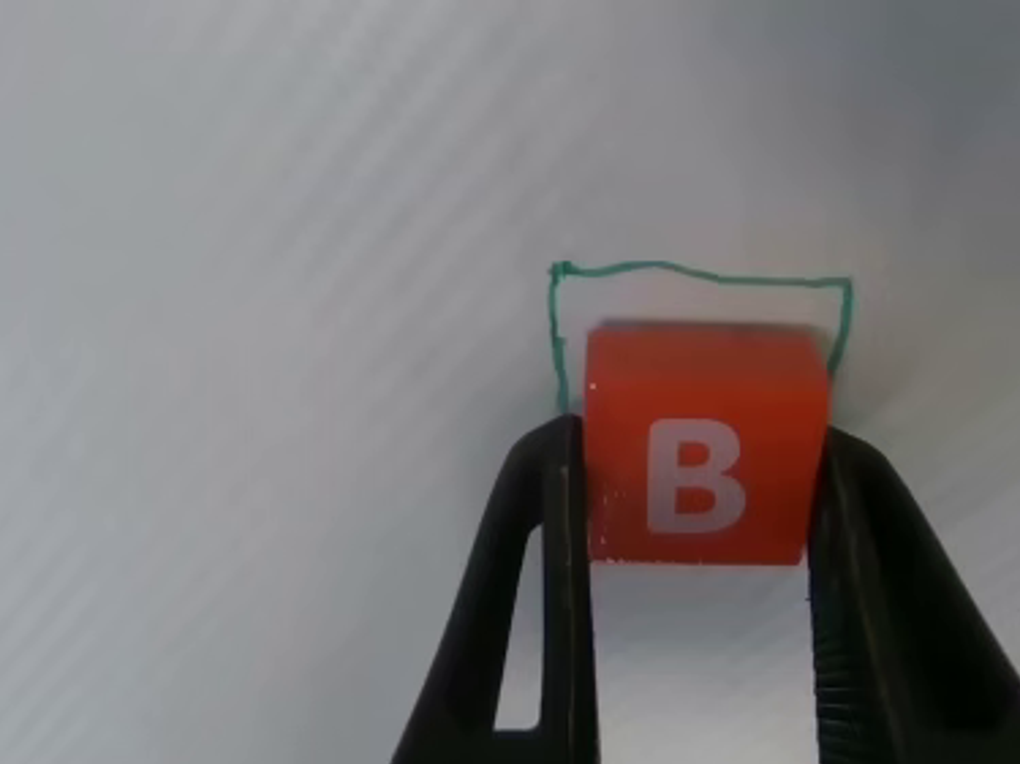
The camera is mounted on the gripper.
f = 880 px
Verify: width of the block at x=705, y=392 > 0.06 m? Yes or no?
no

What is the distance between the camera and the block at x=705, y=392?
0.109 m

